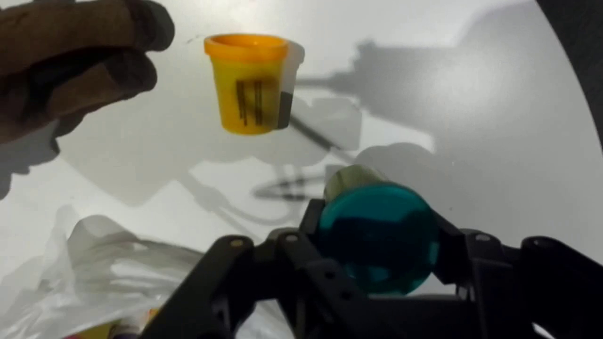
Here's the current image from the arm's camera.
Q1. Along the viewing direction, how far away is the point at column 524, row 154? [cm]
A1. About 25.3 cm from the camera.

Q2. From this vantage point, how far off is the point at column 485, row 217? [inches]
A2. About 10.9 in from the camera.

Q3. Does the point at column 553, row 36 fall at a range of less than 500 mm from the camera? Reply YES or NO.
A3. YES

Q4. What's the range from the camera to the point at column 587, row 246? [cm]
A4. 28.2 cm or so.

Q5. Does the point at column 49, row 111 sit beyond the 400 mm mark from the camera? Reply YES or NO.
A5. NO

